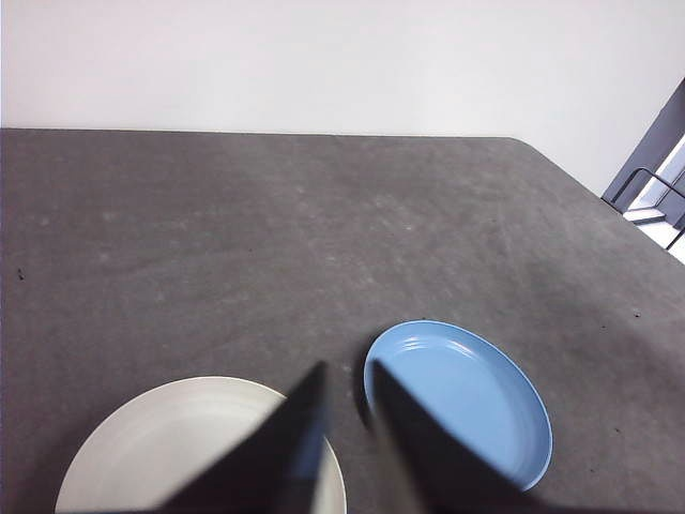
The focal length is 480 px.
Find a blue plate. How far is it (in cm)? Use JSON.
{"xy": [472, 388], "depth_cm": 52.8}
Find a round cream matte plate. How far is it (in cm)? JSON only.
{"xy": [157, 441], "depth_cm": 39.4}
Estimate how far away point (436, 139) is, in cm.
105.1
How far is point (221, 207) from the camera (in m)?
0.65
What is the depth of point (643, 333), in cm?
72.4
